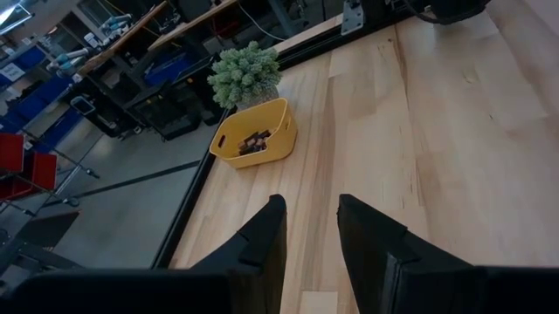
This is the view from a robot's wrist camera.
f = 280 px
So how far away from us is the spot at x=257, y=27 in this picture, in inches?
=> 116.4in, roughly.
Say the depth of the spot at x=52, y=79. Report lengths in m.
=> Depth: 3.792m.
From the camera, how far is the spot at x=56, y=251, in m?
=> 2.723m or so.
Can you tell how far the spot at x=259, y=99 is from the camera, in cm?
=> I'd say 55.4cm.
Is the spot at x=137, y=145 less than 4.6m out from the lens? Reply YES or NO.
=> YES.
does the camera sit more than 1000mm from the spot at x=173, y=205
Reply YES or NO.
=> YES.
